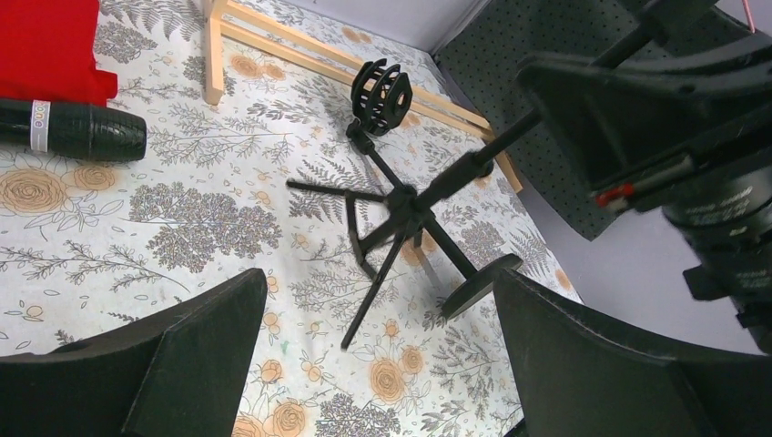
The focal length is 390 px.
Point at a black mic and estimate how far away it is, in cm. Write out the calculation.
Position in the image: (89, 132)
Endpoints: (70, 157), (74, 103)
Apparent size = √((74 - 70)² + (157 - 103)²) = 54 px
Physical size ≈ 4.0 cm
Depth = focal length × physical size / apparent size = 390 × 4.0 / 54 = 28.9 cm
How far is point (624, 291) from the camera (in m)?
0.75
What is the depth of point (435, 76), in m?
0.86
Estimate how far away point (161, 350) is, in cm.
7.8
